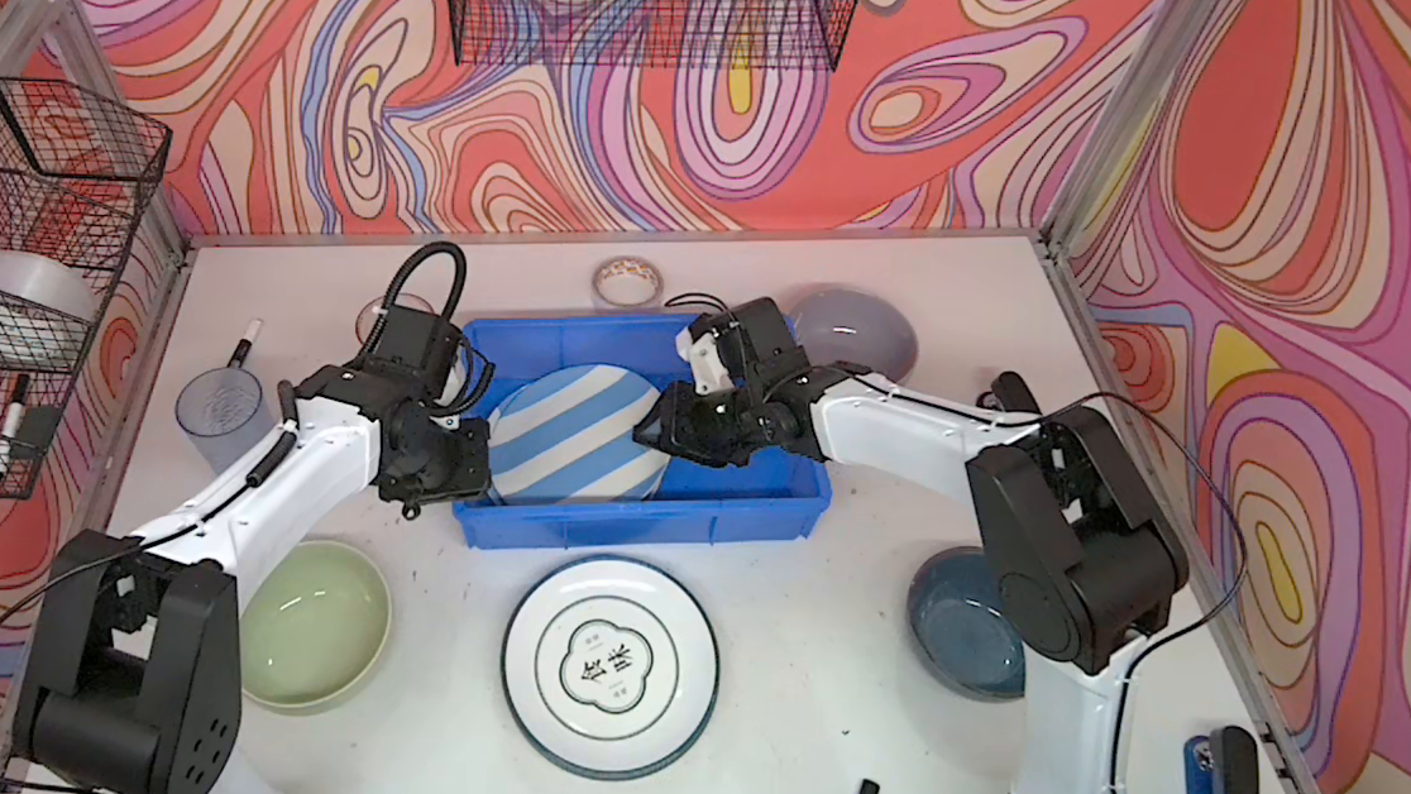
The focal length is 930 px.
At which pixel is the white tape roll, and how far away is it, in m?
(8, 304), 0.706 m
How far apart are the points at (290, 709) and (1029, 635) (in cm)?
59.1
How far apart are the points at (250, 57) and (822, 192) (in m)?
0.736
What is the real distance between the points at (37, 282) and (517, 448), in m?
0.482
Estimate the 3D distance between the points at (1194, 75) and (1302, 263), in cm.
28.1
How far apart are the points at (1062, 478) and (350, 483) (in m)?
0.459
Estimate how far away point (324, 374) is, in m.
0.661
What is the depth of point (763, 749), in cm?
82.5
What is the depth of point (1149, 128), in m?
1.112
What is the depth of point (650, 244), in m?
1.259
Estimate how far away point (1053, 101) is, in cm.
114.6
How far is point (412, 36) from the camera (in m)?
1.060
